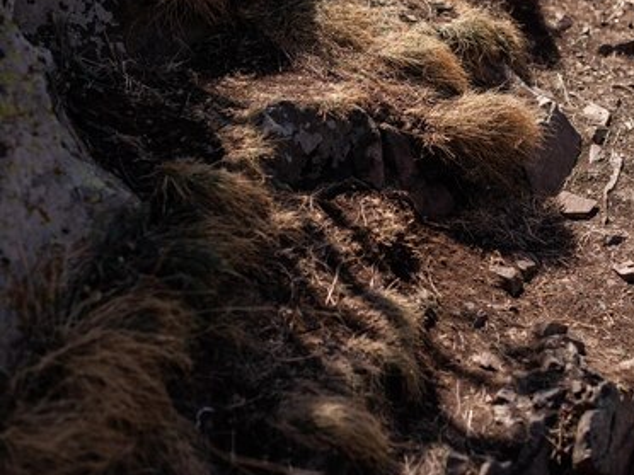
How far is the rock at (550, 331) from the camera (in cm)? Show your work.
Edges: (532, 333), (568, 327)
True size ≈ 12.0 cm
Apparent size = √((568 - 532)² + (333 - 327)²) = 36 px
Focal length ≈ 1200 px
Distance from the camera = focal length × true size / apparent size = 1200 × 12.0 / 36 = 400.0 cm
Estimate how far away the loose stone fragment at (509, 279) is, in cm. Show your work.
Edges: (493, 265), (522, 292)
True size ≈ 13.9 cm
Apparent size = √((522 - 493)² + (292 - 265)²) = 40 px
Distance from the camera = focal length × true size / apparent size = 1200 × 13.9 / 40 = 417.0 cm
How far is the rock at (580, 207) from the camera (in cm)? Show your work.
Edges: (556, 200), (597, 212)
True size ≈ 16.8 cm
Apparent size = √((597 - 556)² + (212 - 200)²) = 43 px
Distance from the camera = focal length × true size / apparent size = 1200 × 16.8 / 43 = 468.8 cm
